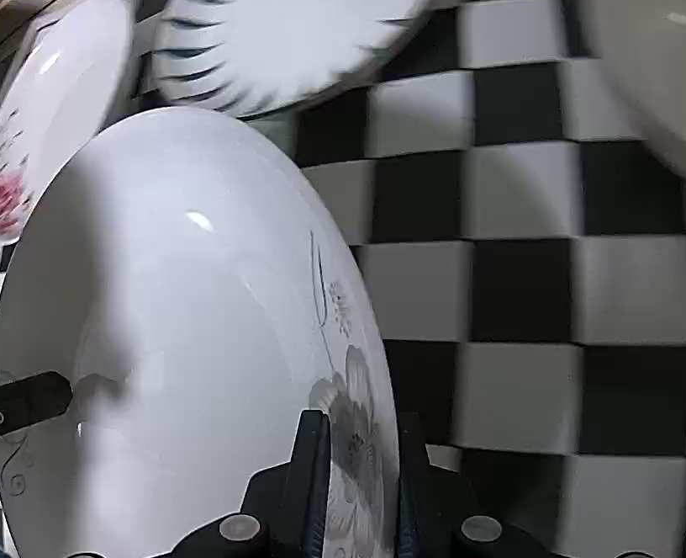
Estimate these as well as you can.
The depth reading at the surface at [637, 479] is 157 millimetres.
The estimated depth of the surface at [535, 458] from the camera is 177 millimetres.
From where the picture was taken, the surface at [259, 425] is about 166 millimetres away.
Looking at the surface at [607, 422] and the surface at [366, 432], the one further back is the surface at [607, 422].
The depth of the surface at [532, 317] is 189 millimetres.
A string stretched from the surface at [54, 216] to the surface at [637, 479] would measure 255 millimetres.
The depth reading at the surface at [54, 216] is 195 millimetres.
